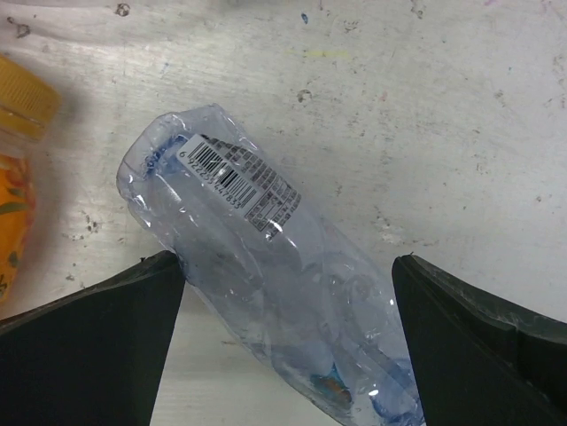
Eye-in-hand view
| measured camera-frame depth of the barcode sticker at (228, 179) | 13.2 centimetres |
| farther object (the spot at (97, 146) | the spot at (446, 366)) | The spot at (97, 146) |
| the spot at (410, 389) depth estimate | 16.4 centimetres |
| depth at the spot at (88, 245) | 16.6 centimetres |
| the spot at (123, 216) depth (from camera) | 16.5 centimetres |
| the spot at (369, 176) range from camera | 17.9 centimetres |
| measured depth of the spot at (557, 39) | 17.9 centimetres |
